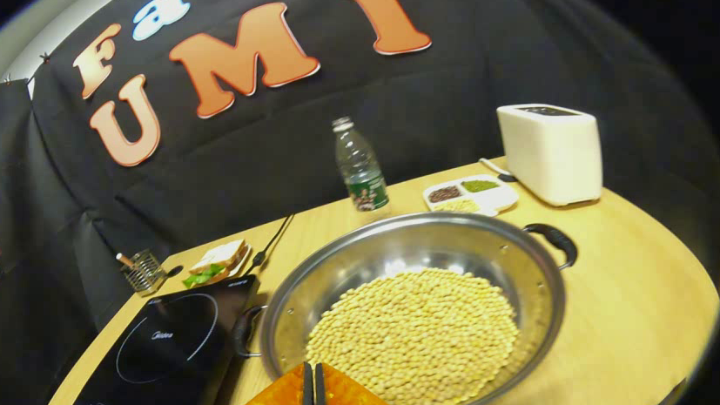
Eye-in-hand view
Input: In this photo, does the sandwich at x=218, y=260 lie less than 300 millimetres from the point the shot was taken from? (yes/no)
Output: No.
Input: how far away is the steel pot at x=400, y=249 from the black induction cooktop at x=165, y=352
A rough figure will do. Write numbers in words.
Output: Three hundred nineteen millimetres.
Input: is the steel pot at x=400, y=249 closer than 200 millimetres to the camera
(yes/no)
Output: No.
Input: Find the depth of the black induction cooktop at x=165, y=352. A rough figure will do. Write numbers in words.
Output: Two hundred nineteen millimetres.
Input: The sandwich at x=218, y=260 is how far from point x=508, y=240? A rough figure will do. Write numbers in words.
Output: Four hundred sixty-nine millimetres.
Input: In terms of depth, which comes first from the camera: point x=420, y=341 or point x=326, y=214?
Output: Point x=420, y=341.
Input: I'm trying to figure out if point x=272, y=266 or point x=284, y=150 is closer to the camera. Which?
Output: Point x=272, y=266.
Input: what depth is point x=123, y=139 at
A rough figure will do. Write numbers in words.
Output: Six hundred fourteen millimetres.
